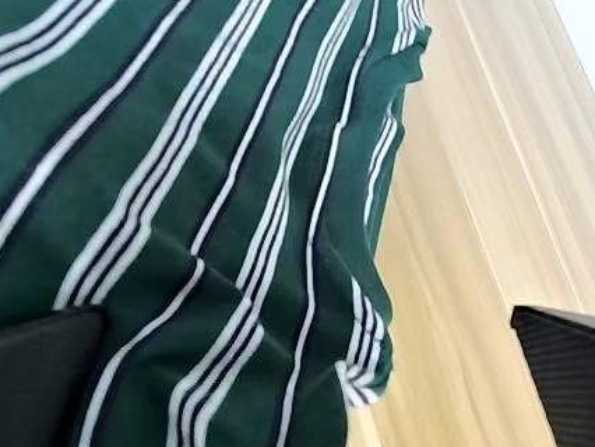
Query: depth from camera for the surface at column 56, row 122
I need it in cm. Spell it out.
Result: twelve centimetres
Query: distance the surface at column 38, row 250 and the surface at column 210, row 355
I need it in cm. Spell it out.
Result: five centimetres
Query: The surface at column 38, row 250 closer than the surface at column 375, row 162? Return a boolean.
Result: true
Query: Compute the depth of the surface at column 39, row 275 in camera coordinates. I need it in cm. Spell it out.
Result: nine centimetres
Query: Say the depth of the surface at column 18, row 208. I need it in cm. Spell it out.
Result: ten centimetres
Query: Please tell me the depth of the surface at column 109, row 345 as seen from the camera. I need it in cm. Spell it out.
Result: ten centimetres
Query: Find the distance between the surface at column 210, row 355 and the camera. I need it in cm. Spell it out.
Result: eleven centimetres
Query: How far would I have to move to get from the surface at column 18, row 208 to the surface at column 109, row 345 in a straight line? I need it in cm. Spell it out.
Result: four centimetres
